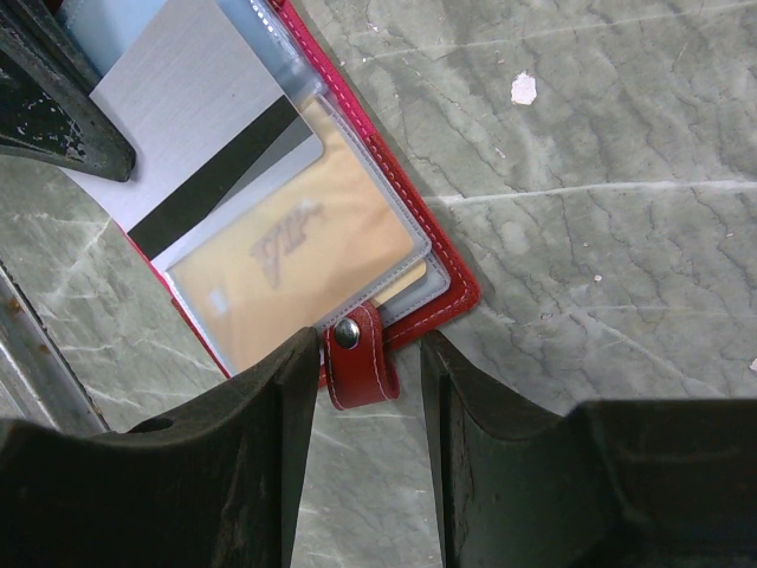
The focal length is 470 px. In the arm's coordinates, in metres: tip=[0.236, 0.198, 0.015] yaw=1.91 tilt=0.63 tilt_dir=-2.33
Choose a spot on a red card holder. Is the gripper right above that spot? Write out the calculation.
Red card holder: pixel (358, 373)
Spot straight below the gripper: (377, 333)
Error right in the picture ≈ -0.002 m
Error up in the picture ≈ -0.009 m
Picture right, in the arm's axes = (cos(yaw), sin(yaw)) = (cos(1.91), sin(1.91)) = (-0.333, 0.943)
Picture up, in the arm's axes = (-sin(yaw), cos(yaw)) = (-0.943, -0.333)
Move = error right * picture right + error up * picture up = -0.002 * (-0.333, 0.943) + (-0.009) * (-0.943, -0.333) = (0.009, 0.001) m
New position = tip + move = (0.236, 0.198) + (0.009, 0.001) = (0.245, 0.199) m
Distance to move = sqrt(0.009^2 + 0.001^2) = 0.009 m
Lined up (within 0.02 m)? 0.009 < 0.02, so yes
